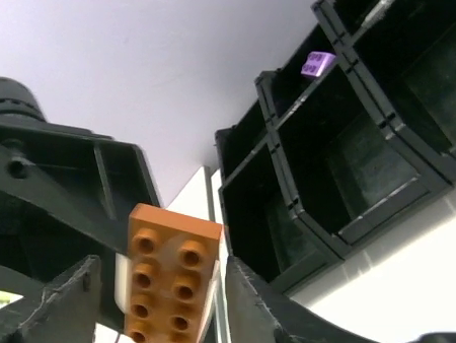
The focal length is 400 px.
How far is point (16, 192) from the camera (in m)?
0.164
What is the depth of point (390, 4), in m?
0.375
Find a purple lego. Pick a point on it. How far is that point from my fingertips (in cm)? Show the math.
Where the fingertips would meet: at (161, 262), depth ~ 14.9 cm
Purple lego: at (320, 57), depth ~ 52.2 cm
Ahead = object depth - fingertip depth = 52.2 - 14.9 = 37.3 cm
Right of the fingertips ~ 19.7 cm
Down from the fingertips ~ -22.4 cm
Total distance = sqrt(ahead**2 + right**2 + down**2) = sqrt(37.3**2 + 19.7**2 + (-22.4)**2) = 47.8 cm
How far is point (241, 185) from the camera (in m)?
0.554
